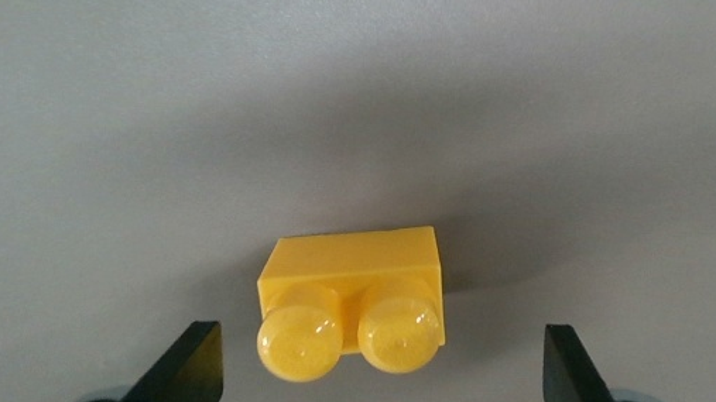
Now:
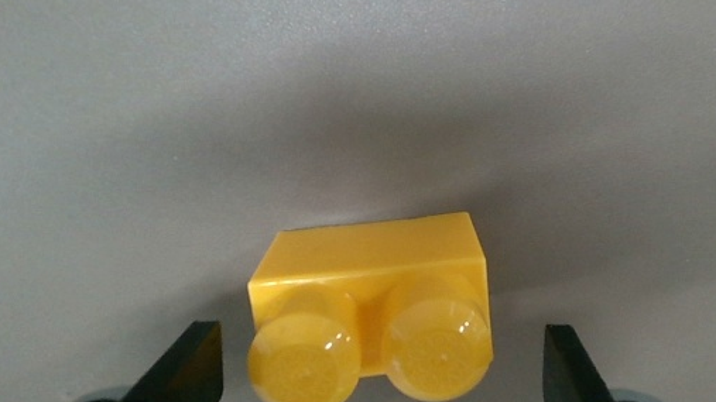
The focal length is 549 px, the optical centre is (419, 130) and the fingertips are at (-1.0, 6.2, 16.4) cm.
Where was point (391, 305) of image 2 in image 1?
[366, 299]
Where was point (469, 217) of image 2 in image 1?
[433, 231]
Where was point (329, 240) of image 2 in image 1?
[320, 247]
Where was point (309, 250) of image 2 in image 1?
[305, 254]
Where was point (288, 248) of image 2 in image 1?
[288, 252]
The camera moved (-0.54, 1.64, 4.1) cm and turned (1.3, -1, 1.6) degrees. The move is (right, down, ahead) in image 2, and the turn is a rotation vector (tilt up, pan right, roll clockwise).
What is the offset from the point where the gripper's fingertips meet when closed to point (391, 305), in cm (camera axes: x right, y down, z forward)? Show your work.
In image 1: (366, 299)
Lens distortion: small
Without the rotation = (366, 299) rotated by (-1.3, 1, -1.6) degrees = (380, 314)
Parallax in x = 380 − 391 = -11 px
Pixels from centre = 380 − 419 = -39 px
Depth = (focal length × move right − pixels from centre × move ahead) ÷ parallax = (549 × (-0.54) − (-39) × 4.1) ÷ (-11) = (-296.46 − (-159.9)) ÷ (-11) = -136.56 ÷ (-11) = 12.4 cm
Right of the camera = (x − centre x) × depth ÷ focal length = (391 − 419) × 12.4 ÷ 549 = -0.6 cm
Down from the camera = (y − centre y) × depth ÷ focal length = (305 − 130) × 12.4 ÷ 549 = 4.0 cm
Offset = (right, down, depth) − fingertips = (-0.6, 4.0, 12.4) − (-1.0, 6.2, 16.4) = (0.4, -2.2, -4.0) cm
Would closing now pinch that exact spot? no
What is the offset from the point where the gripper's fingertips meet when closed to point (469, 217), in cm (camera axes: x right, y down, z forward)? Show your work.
In image 1: (433, 231)
Lens distortion: small
Without the rotation = (433, 231) rotated by (-1.3, 1, -1.6) degrees = (446, 243)
Parallax in y = 243 − 217 = 26 px
Pixels from centre = 243 − 130 = 113 px
Depth = (focal length × move down − pixels from centre × move ahead) ÷ parallax = (549 × 1.64 − 113 × 4.1) ÷ 26 = (900.36 − 463.3) ÷ 26 = 437.06 ÷ 26 = 16.8 cm
Right of the camera = (x − centre x) × depth ÷ focal length = (469 − 419) × 16.8 ÷ 549 = 1.5 cm
Down from the camera = (y − centre y) × depth ÷ focal length = (217 − 130) × 16.8 ÷ 549 = 2.7 cm
Offset = (right, down, depth) − fingertips = (1.5, 2.7, 16.8) − (-1.0, 6.2, 16.4) = (2.5, -3.5, 0.4) cm
Would closing now pinch that exact spot? no
